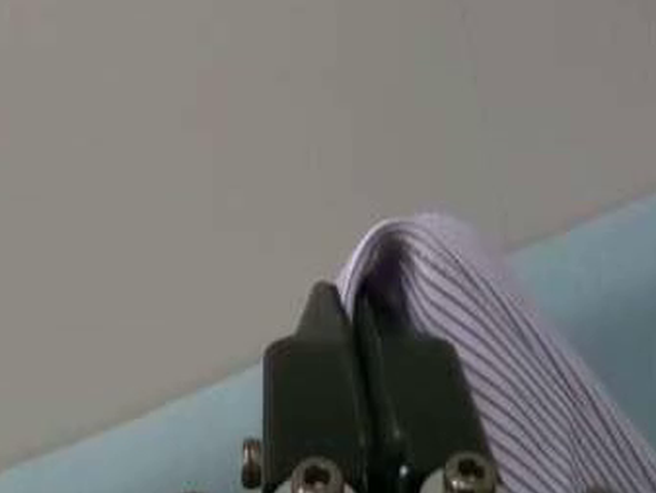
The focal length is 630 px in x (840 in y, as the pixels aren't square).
Question: Determine whether pixel <507, 184> is positioned at a distance of less than 1000 millimetres from the camera.
Answer: yes

Question: I want to know how far pixel <139, 213> is from the camera. No need to be exact. Say it as you would aloud.
Answer: five hundred millimetres

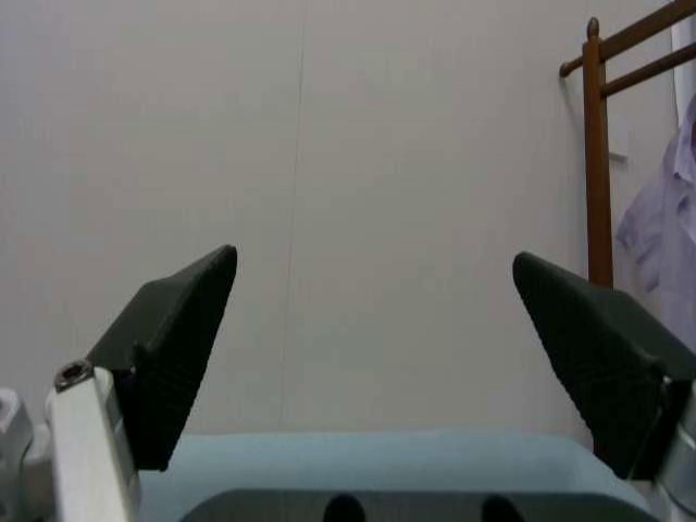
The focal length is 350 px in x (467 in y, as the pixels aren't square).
Question: Determine whether pixel <216, 191> is positioned at a distance of less than 510 millimetres from the camera.
Answer: no

Question: I want to know how far pixel <116, 194> is from the camera. No need to be exact. Say it as you would aloud.
Answer: five hundred eighty-six millimetres

